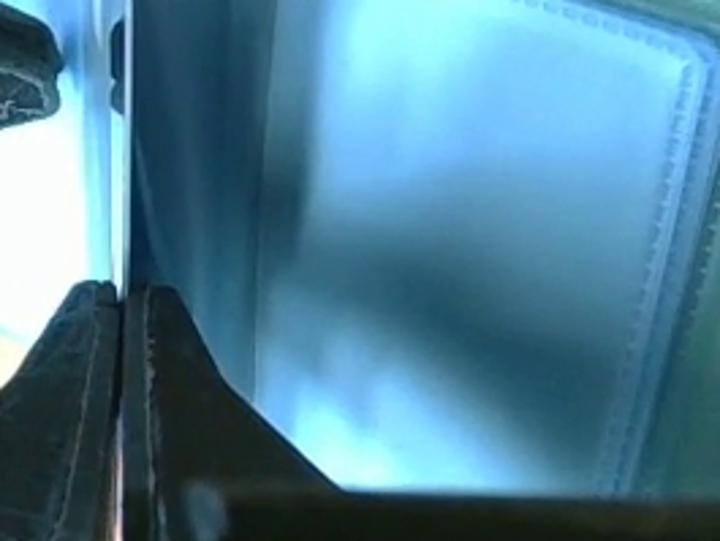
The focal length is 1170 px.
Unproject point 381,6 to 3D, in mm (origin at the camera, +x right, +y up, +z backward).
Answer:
(2, 29, -129)

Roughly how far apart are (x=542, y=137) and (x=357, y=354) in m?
0.042

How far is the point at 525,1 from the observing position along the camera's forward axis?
4.54 inches

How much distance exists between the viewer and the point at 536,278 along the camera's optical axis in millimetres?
124

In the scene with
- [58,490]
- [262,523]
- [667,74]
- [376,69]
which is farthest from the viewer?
[376,69]

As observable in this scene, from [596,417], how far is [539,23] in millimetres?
39

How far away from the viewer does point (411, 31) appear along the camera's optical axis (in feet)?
0.416

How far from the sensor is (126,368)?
11.3 centimetres

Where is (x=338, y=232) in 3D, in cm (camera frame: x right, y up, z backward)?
(-0.3, 0.5, -14.5)

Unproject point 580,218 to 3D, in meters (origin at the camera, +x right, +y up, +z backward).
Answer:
(0.020, 0.005, -0.118)

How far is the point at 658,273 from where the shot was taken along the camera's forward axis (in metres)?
0.113

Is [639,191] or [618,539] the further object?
[639,191]

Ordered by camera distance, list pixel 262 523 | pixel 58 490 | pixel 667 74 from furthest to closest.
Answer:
pixel 667 74 → pixel 58 490 → pixel 262 523

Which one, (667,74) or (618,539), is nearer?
(618,539)

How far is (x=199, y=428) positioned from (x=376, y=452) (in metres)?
0.058

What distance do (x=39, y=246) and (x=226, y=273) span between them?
65mm

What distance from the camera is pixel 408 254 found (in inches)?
5.39

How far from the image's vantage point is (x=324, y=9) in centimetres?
13.6

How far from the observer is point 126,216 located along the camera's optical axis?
0.482 feet

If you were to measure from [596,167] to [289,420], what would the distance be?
0.066m

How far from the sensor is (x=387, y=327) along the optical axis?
14.3 cm
